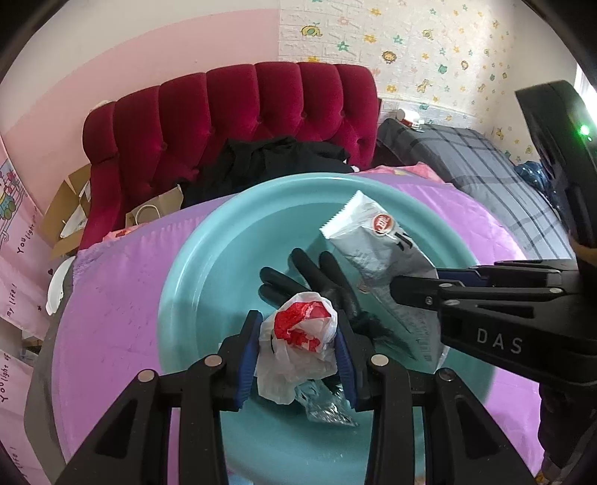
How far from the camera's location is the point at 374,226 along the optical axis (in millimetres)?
126

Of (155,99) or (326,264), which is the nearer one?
(326,264)

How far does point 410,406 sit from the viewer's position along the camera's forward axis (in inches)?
2.01

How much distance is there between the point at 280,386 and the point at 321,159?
0.776 meters

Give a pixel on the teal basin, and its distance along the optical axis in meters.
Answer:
(187, 284), 0.156 meters

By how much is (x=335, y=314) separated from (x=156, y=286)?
0.230 m

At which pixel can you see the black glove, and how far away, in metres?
(317, 280), 0.208 metres

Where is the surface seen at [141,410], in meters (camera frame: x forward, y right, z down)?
(0.046, -0.046, 0.046)

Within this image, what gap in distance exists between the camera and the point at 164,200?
0.686 m

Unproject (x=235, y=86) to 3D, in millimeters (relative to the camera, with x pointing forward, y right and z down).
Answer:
(630, -208, -613)

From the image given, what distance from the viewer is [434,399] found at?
0.058 metres

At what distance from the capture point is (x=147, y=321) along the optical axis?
0.214 m

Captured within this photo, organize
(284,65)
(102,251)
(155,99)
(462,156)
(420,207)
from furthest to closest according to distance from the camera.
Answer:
(462,156), (284,65), (155,99), (102,251), (420,207)

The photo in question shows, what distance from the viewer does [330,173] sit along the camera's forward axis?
0.222m

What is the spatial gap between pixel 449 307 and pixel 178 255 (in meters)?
0.174

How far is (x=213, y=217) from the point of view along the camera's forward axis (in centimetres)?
18.2

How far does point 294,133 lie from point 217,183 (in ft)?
1.265

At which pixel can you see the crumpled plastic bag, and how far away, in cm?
(299,343), 9.8 cm

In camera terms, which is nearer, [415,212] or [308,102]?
[415,212]

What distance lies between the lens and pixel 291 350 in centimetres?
9.9
